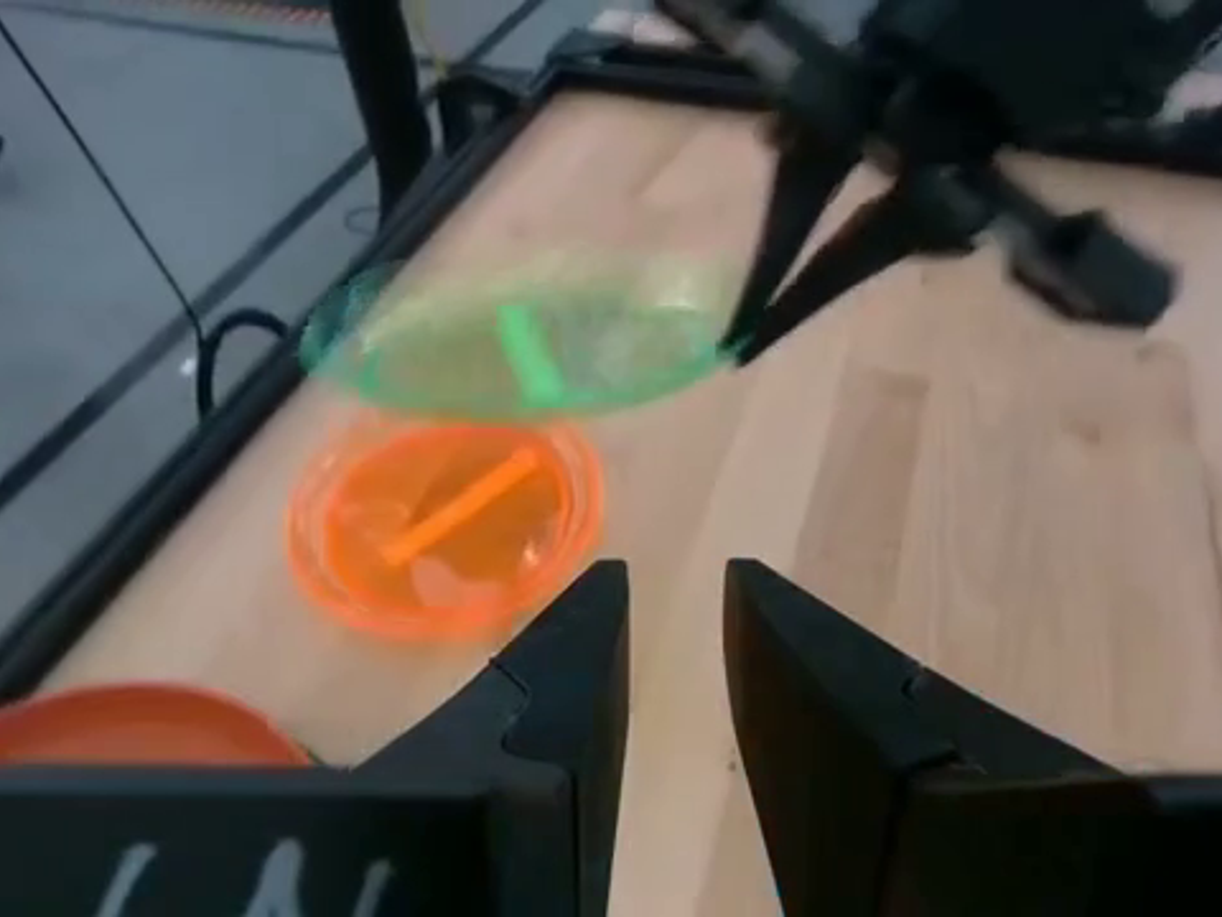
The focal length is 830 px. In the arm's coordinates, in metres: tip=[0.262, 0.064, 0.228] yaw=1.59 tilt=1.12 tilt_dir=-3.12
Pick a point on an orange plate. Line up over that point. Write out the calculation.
Orange plate: pixel (446, 520)
Going straight down, the gripper lands: below the picture
Gap right in the picture ≈ -0.094 m
Gap up in the picture ≈ 0.215 m
Picture right, in the arm's axes = (cos(yaw), sin(yaw)) = (cos(1.59), sin(1.59)) = (-0.019, 1.000)
Picture up, in the arm's axes = (-sin(yaw), cos(yaw)) = (-1.000, -0.019)
Move = gap right × picture right + gap up × picture up = -0.094 × (-0.019, 1.000) + 0.215 × (-1.000, -0.019) = (-0.213, -0.098) m
Goal = tip + move = (0.262, 0.064) + (-0.213, -0.098) = (0.049, -0.034) m
Distance to move = √((-0.213)² + (-0.098)²) = 0.234 m
Lined up to begin with (within 0.02 m)? 0.234 ≥ 0.02, so no
